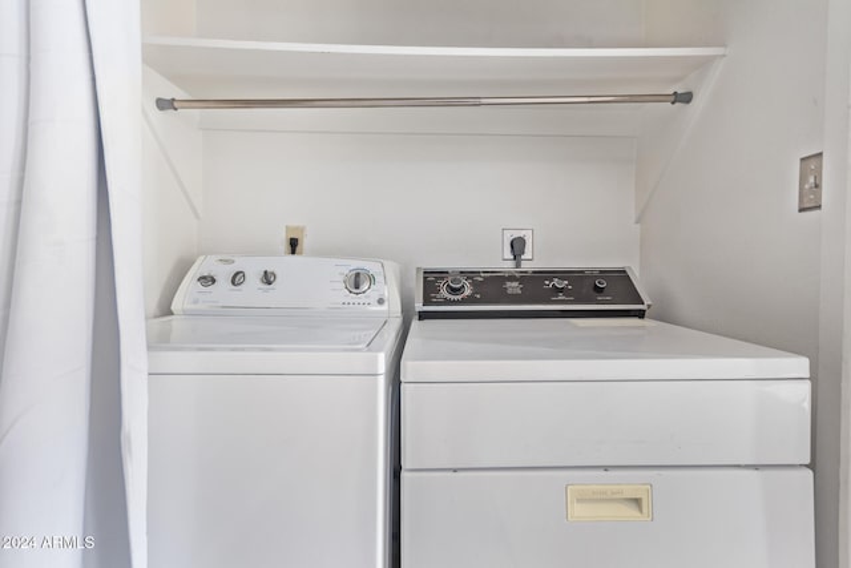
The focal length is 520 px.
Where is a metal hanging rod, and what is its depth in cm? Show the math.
Pixel: (408, 100)
Endpoints: (157, 104), (692, 96)
Apparent span = √((692 − 157)² + (104 − 96)²) = 535 px
Physical span ≈ 145.5 cm
Distance = focal length × physical span ÷ apparent span = 520 × 145.5 ÷ 535 = 141.4 cm
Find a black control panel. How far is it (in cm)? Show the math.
Pixel: (528, 294)
Endpoints: (416, 291), (648, 302)
Apparent span = √((648 − 416)² + (302 − 291)²) = 232 px
Physical span ≈ 67.1 cm
Distance = focal length × physical span ÷ apparent span = 520 × 67.1 ÷ 232 = 150.4 cm
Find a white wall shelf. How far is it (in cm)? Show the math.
Pixel: (415, 69)
Endpoints: (148, 61), (722, 53)
Apparent span = √((722 − 148)² + (61 − 53)²) = 574 px
Physical span ≈ 153.9 cm
Distance = focal length × physical span ÷ apparent span = 520 × 153.9 ÷ 574 = 139.4 cm
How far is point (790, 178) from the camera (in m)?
1.08
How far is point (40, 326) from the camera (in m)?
0.79
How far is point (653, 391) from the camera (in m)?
0.91
